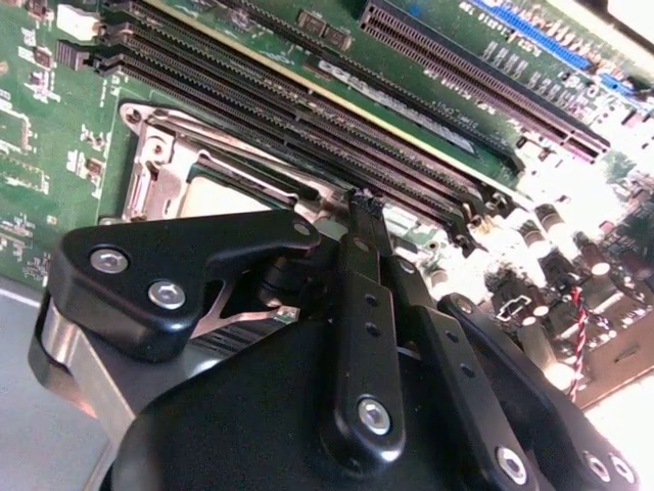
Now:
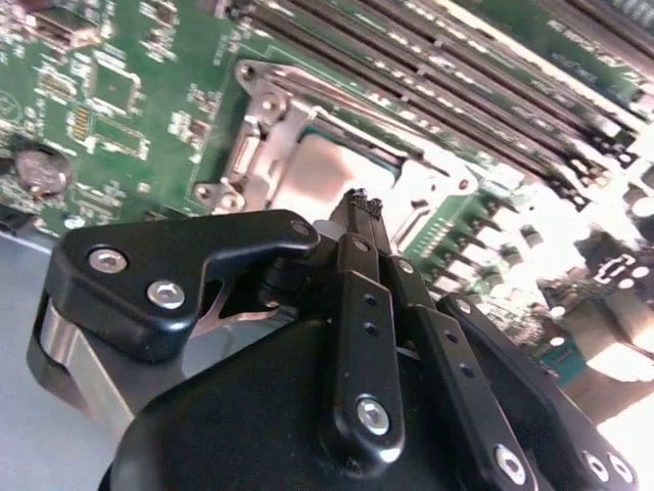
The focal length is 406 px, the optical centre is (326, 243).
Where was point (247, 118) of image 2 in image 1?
[137, 159]
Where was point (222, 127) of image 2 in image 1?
[116, 165]
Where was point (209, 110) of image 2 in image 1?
[102, 150]
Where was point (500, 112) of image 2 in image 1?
[383, 157]
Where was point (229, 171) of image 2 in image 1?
[128, 208]
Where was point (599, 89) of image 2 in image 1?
[482, 135]
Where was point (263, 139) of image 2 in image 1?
[154, 179]
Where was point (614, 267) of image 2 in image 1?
[514, 306]
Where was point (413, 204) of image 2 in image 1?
hidden
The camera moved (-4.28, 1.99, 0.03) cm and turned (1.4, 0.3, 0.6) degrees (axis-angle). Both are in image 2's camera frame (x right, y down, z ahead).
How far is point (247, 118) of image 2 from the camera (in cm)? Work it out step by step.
In image 1: (137, 159)
Lens distortion: small
Without the rotation = (137, 159) rotated by (-1.4, -0.3, -0.6) degrees = (134, 171)
Disparity in x = 134 − 247 = -113 px
Pixels from centre = 134 − 326 = -192 px
Depth = (focal length × move right − pixels from centre × move ahead) ÷ disparity = (406 × (-4.28) − (-192) × 0.03) ÷ (-113) = (-1737.68 − (-5.76)) ÷ (-113) = -1731.92 ÷ (-113) = 15.3 cm
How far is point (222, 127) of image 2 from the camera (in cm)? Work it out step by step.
In image 1: (116, 165)
Lens distortion: small
Without the rotation = (116, 165) rotated by (-1.4, -0.3, -0.6) degrees = (113, 177)
Disparity in x = 113 − 222 = -109 px
Pixels from centre = 113 − 326 = -213 px
Depth = (focal length × move right − pixels from centre × move ahead) ÷ disparity = (406 × (-4.28) − (-213) × 0.03) ÷ (-109) = (-1737.68 − (-6.39)) ÷ (-109) = -1731.29 ÷ (-109) = 15.9 cm
